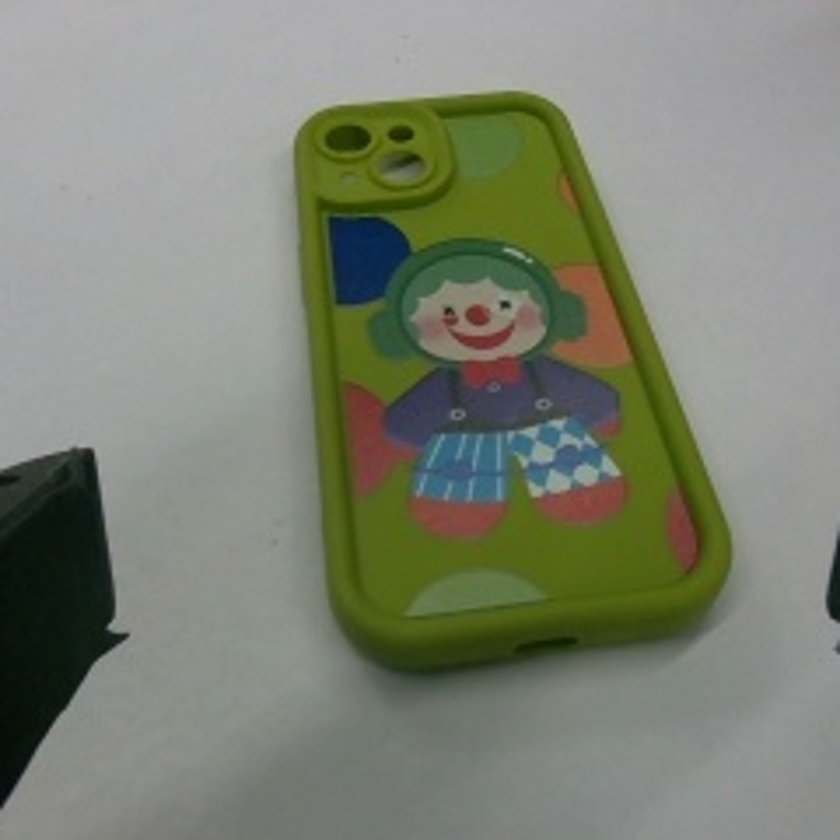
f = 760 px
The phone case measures seven centimetres across.
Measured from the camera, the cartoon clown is sixteen centimetres away.
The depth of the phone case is fifteen centimetres.
